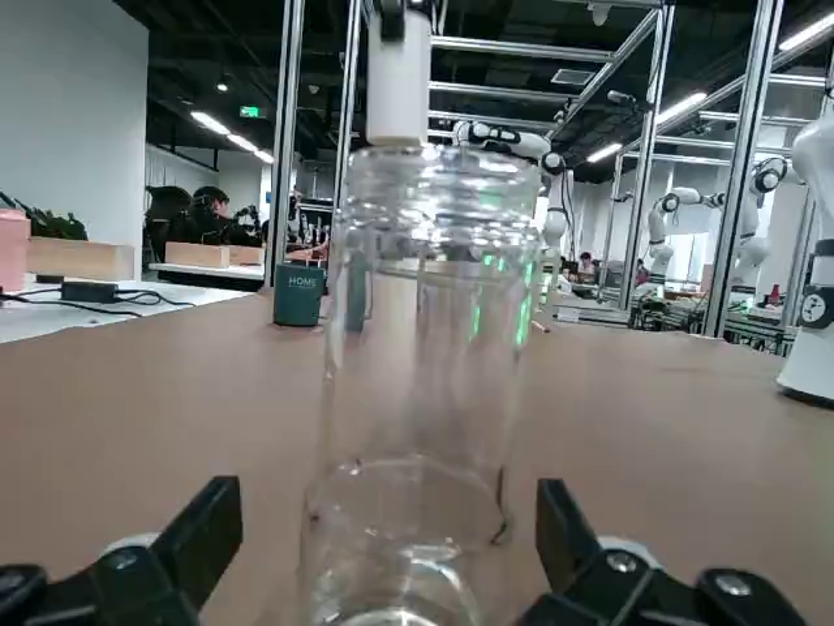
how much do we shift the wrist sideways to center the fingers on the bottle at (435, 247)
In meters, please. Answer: Right by 0.013 m
